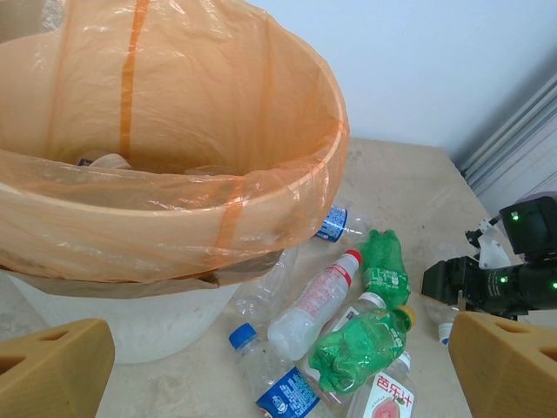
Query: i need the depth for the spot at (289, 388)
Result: 0.346 metres
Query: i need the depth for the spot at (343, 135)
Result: 0.225 metres
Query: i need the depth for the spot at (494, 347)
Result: 0.075 metres
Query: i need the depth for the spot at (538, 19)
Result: 0.644 metres
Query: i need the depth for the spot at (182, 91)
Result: 0.364 metres
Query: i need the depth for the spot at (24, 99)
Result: 0.286 metres
